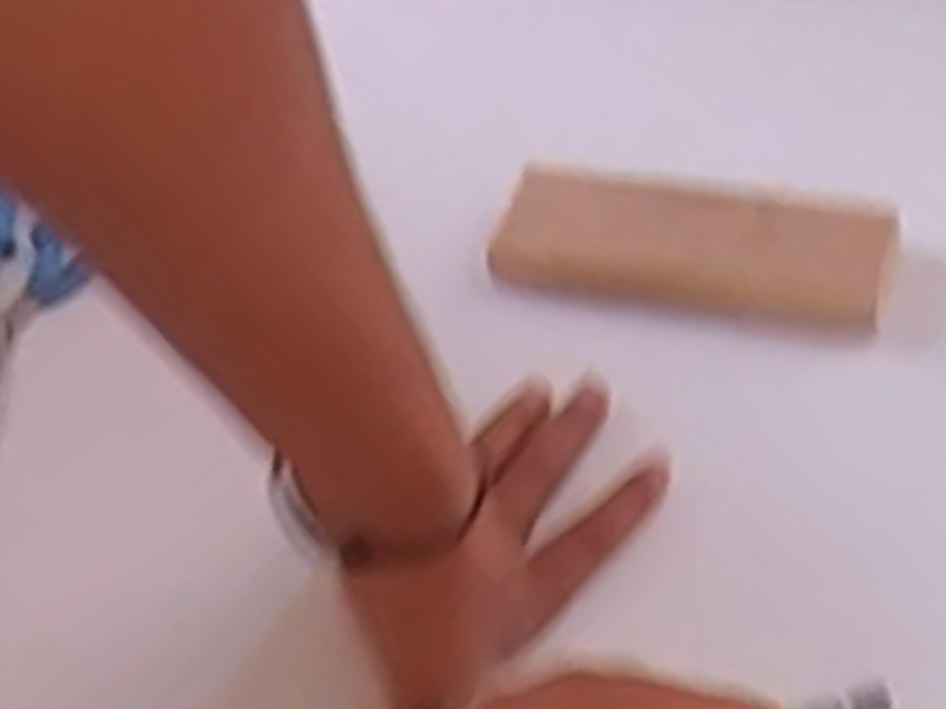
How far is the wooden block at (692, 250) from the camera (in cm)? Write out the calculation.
Edge pixels: (496, 225), (891, 276)
True size ≈ 14.9 cm
Size in the image = √((891 - 496)² + (276 - 225)²) = 398 px
Focal length ≈ 1670 px
Distance from the camera = focal length · true size / size in the image = 1670 · 14.9 / 398 = 62.5 cm
